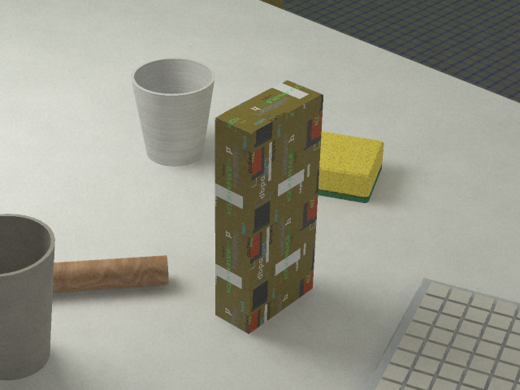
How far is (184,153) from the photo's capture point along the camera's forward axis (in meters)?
1.14

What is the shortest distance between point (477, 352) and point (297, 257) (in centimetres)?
16.3

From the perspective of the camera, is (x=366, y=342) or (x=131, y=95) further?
(x=131, y=95)

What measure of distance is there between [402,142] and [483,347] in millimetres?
349

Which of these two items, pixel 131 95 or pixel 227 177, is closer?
pixel 227 177

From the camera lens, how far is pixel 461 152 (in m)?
1.18

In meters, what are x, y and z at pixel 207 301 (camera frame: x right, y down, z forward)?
(-0.044, 0.089, 0.967)

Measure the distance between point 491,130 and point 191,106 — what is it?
335 millimetres

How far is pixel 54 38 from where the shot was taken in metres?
1.40

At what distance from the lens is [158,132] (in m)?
1.12

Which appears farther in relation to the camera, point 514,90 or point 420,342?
point 514,90

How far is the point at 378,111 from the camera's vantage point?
4.115 feet

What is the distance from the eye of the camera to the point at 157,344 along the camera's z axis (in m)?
0.92

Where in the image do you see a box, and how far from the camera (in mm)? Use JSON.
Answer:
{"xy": [266, 203], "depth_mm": 878}

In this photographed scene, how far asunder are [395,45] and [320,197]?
2.44 m

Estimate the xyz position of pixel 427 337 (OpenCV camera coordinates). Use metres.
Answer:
(0.133, 0.113, 0.910)

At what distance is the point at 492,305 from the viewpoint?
94.6 centimetres

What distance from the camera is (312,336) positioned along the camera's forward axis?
93.0 centimetres
